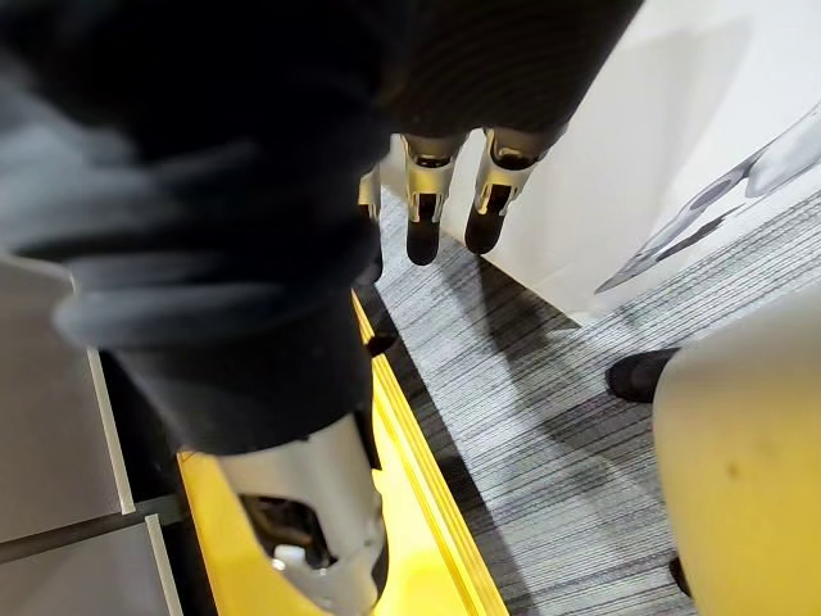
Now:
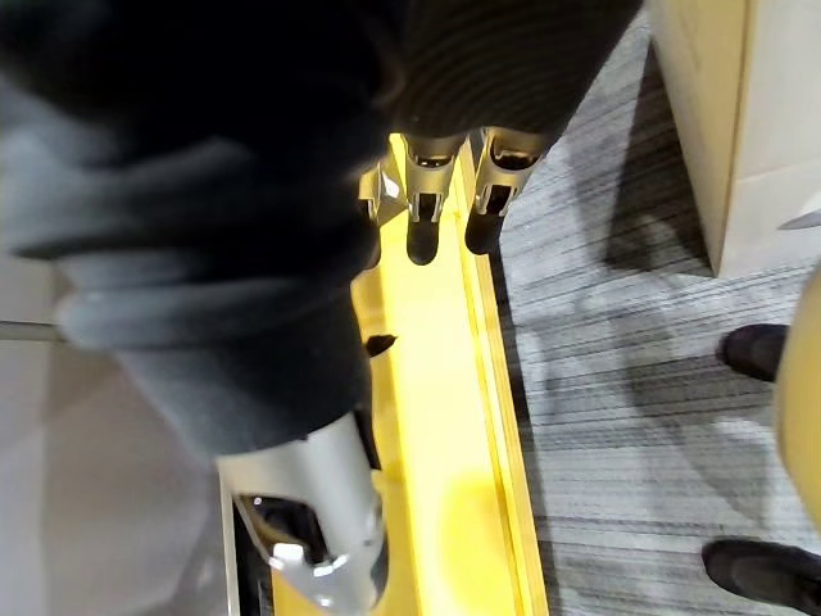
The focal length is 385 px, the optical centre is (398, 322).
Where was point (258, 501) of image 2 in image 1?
on the gripper
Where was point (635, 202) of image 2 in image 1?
[499, 279]
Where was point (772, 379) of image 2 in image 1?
[655, 401]
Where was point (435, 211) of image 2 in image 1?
on the gripper
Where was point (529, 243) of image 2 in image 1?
[428, 332]
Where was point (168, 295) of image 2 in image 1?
on the gripper
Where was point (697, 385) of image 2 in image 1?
[604, 422]
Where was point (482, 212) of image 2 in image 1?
on the gripper
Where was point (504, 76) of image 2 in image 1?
on the gripper
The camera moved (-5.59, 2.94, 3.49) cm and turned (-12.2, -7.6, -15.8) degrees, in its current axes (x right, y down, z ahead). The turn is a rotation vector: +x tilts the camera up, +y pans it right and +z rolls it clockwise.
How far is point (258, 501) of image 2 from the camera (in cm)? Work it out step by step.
In image 1: it moves with the camera, so can't triangulate
Estimated depth ≈ 7.4 cm
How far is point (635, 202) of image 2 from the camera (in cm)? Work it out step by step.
In image 1: (499, 279)
Lens distortion: small
Without the rotation = (499, 279) rotated by (12.2, 7.6, 15.8) degrees = (582, 229)
Shift in x = 582 - 635 = -53 px
Pixels from centre = 582 - 398 = 184 px
Depth = (focal length * move right - pixels from centre * move ahead) / shift = (385 * (-5.59) - 184 * 3.49) / (-53) = (-2152.15 - 642.16) / (-53) = -2794.31 / (-53) = 52.7 cm
